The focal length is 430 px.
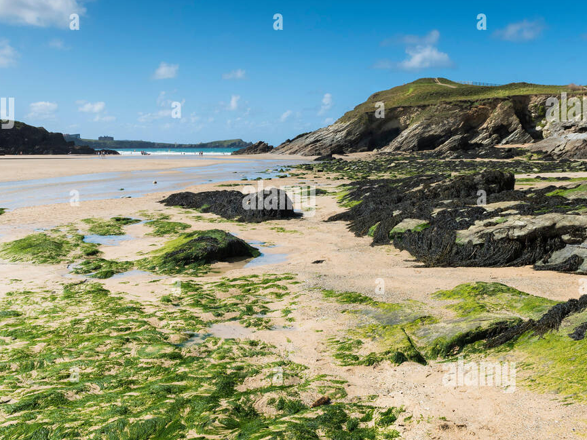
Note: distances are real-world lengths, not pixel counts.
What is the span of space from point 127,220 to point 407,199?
12.4 m

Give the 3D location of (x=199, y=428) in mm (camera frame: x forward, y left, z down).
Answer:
(4507, 1014, 2252)

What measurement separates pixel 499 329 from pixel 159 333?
5.38 metres

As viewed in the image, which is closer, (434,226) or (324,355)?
(324,355)

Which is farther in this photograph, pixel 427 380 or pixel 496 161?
pixel 496 161

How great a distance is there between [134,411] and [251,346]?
2.21 m

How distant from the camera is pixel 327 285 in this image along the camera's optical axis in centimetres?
958

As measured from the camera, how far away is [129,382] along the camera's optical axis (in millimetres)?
5634

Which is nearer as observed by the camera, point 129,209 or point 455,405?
point 455,405

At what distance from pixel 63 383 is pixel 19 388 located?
0.53 m

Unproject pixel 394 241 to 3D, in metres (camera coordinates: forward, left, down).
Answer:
(13.75, -3.23, 0.69)

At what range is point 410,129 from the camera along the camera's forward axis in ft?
255

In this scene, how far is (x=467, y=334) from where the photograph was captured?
623 cm

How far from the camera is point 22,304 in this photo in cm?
848

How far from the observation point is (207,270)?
37.1ft

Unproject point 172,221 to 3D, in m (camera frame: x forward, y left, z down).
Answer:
(18.19, 5.23, 0.07)

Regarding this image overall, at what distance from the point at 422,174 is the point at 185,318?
29769 mm

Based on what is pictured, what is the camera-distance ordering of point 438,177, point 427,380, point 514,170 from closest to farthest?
point 427,380
point 438,177
point 514,170

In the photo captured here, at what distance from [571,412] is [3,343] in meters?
7.92

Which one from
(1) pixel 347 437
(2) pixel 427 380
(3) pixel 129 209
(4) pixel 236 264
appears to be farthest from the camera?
(3) pixel 129 209

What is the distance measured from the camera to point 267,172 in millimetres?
44126

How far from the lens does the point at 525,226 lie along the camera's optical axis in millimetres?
11105

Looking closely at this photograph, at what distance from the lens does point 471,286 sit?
8363mm
